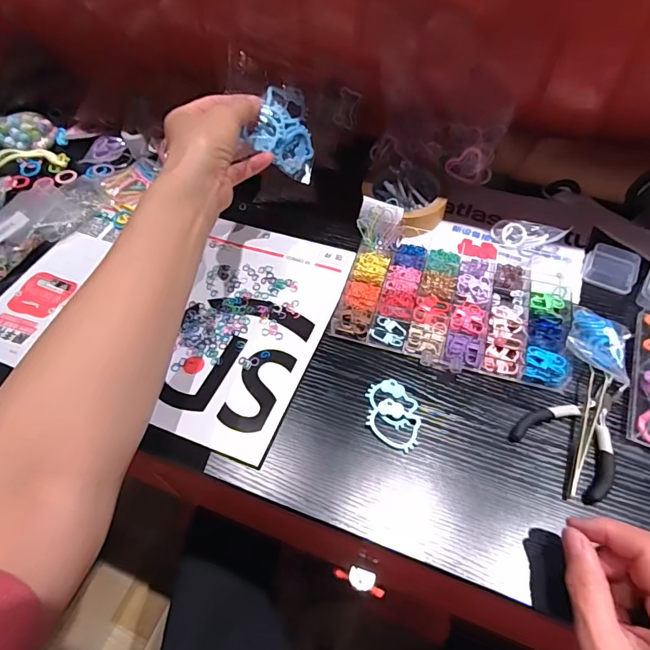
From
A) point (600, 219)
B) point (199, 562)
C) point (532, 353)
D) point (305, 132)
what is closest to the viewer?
point (532, 353)

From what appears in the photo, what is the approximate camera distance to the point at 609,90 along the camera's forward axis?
0.455 meters

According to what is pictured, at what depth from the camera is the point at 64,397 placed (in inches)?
9.30

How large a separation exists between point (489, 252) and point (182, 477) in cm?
36.7

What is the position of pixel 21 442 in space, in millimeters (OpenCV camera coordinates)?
(-155, 60, 223)

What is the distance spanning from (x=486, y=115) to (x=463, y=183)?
74 millimetres

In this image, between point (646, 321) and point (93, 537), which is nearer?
point (93, 537)

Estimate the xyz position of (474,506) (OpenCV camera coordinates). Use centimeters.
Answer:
(11.2, 13.6, 32.5)

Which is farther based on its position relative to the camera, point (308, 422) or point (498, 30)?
point (498, 30)

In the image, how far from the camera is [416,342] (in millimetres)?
395

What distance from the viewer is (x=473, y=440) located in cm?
35.1

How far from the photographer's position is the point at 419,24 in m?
0.470

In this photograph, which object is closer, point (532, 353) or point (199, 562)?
point (532, 353)

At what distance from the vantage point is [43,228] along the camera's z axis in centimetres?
47.4

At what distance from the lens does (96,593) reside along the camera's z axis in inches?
36.85

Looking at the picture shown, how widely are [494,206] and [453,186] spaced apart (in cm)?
5.3

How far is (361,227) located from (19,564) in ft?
1.224

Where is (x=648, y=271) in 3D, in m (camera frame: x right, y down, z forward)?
(0.317, -0.053, 0.427)

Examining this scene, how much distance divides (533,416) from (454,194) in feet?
0.904

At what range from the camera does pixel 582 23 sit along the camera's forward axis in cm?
43.2

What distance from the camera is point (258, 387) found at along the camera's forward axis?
14.86 inches

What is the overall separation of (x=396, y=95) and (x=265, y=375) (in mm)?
362

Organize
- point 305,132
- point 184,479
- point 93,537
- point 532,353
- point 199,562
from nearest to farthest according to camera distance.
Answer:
point 93,537 → point 184,479 → point 532,353 → point 305,132 → point 199,562
